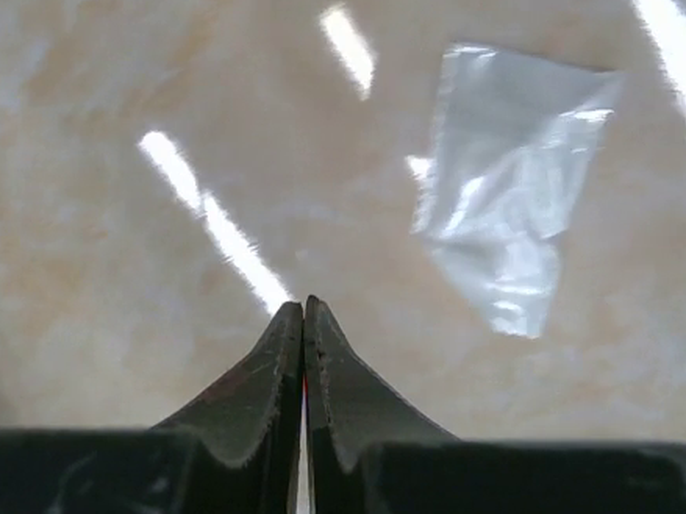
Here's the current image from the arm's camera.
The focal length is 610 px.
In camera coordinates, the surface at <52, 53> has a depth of 20 cm.
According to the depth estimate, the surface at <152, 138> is 21 cm from the camera.
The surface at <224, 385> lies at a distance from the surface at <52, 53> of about 16 cm.
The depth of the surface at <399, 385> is 24 cm.
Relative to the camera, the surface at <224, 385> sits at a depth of 9 cm.
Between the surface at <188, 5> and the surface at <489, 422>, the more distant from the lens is the surface at <489, 422>.
